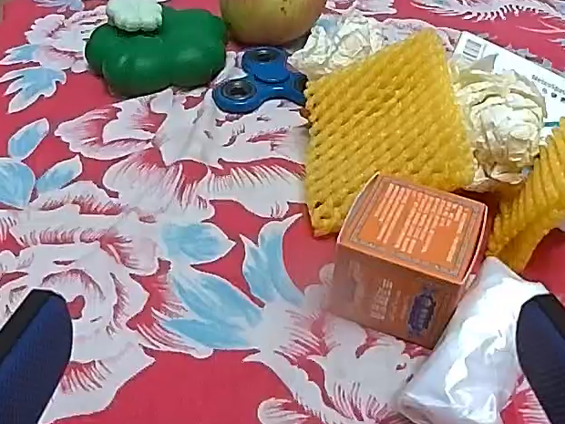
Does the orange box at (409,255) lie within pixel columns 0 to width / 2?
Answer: No
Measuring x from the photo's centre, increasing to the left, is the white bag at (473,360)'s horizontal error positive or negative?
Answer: Negative
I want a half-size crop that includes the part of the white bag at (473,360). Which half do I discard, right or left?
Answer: Left
